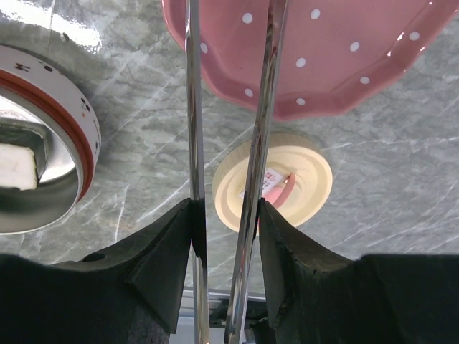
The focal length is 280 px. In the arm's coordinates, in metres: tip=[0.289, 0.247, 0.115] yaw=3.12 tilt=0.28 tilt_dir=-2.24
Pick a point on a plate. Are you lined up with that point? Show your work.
Plate: pixel (348, 49)
Where the gripper would land: (208, 118)
Error right in the picture ≈ 0.104 m
Error up in the picture ≈ 0.050 m
Picture right, in the arm's axes = (cos(yaw), sin(yaw)) = (cos(3.12), sin(3.12)) = (-1.000, 0.022)
Picture up, in the arm's axes = (-sin(yaw), cos(yaw)) = (-0.022, -1.000)
Move = error right × picture right + error up × picture up = 0.104 × (-1.000, 0.022) + 0.050 × (-0.022, -1.000) = (-0.105, -0.048) m
Goal = tip + move = (0.289, 0.247) + (-0.105, -0.048) = (0.184, 0.199) m
Length of the move = √((-0.105)² + (-0.048)²) = 0.115 m
Lined up (within 0.02 m)? 0.115 ≥ 0.02, so no
